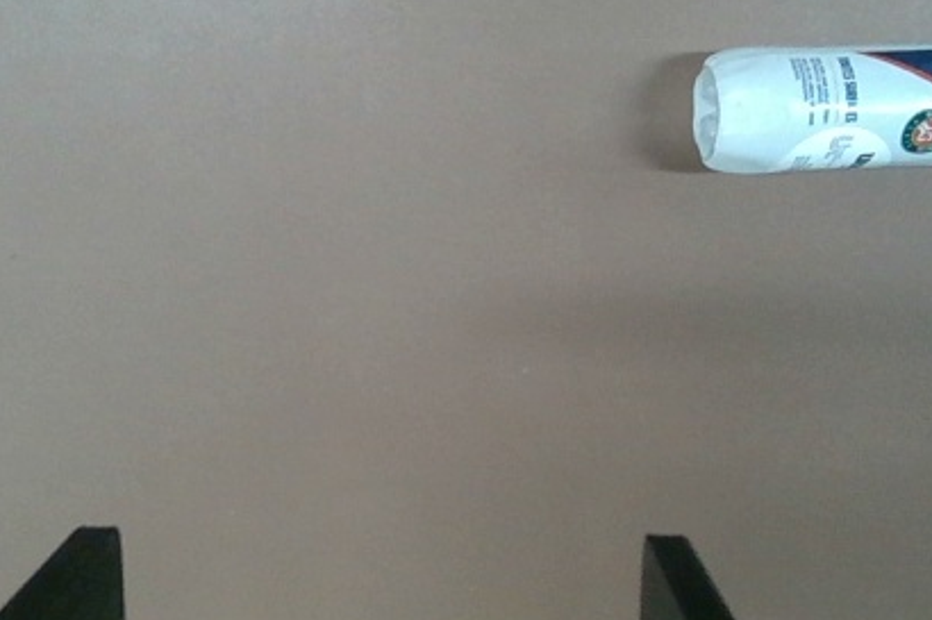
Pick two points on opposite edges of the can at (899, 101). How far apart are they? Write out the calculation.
Actual size ≈ 6.8 cm
Endpoints: (898, 47), (902, 165)
Apparent size = √((902 − 898)² + (165 − 47)²) = 118 px
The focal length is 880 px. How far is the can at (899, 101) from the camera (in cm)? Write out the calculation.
Distance = focal length × actual size / apparent size = 880 × 6.8 / 118 = 50.7 cm
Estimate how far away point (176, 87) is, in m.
0.569
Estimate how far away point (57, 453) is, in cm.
62.3
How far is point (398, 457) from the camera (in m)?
0.619
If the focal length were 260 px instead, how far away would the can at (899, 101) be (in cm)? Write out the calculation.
Distance = focal length × actual size / apparent size = 260 × 6.8 / 118 = 15.0 cm
